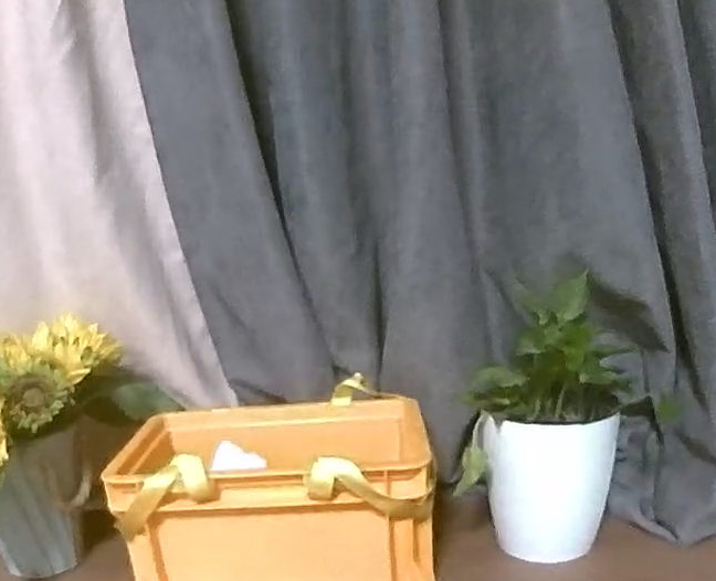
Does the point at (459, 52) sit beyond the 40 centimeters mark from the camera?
yes

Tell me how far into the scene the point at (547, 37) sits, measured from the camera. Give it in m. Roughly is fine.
0.64 meters

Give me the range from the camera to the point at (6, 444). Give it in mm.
539 millimeters

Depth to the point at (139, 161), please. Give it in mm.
783 millimeters

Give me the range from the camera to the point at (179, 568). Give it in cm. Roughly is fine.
57 centimeters

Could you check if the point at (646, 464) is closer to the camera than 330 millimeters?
no

